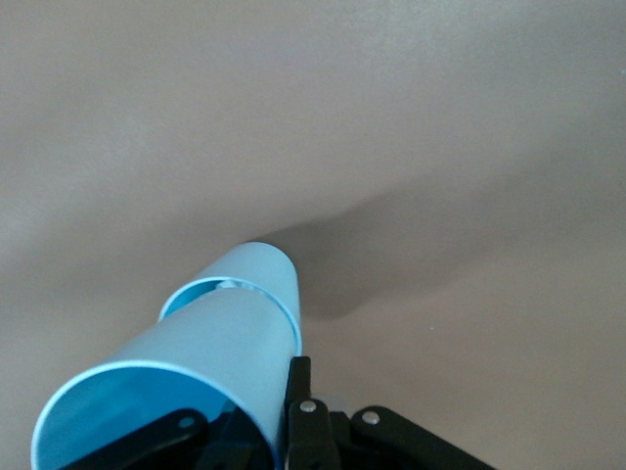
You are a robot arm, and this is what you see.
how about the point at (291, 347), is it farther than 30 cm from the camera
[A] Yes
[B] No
B
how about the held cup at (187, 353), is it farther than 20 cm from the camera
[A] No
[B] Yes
A
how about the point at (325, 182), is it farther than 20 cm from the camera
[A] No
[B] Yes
B
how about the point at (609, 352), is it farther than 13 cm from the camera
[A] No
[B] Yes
B
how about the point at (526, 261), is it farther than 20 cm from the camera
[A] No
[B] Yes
B
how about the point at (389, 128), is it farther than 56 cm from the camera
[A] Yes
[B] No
B
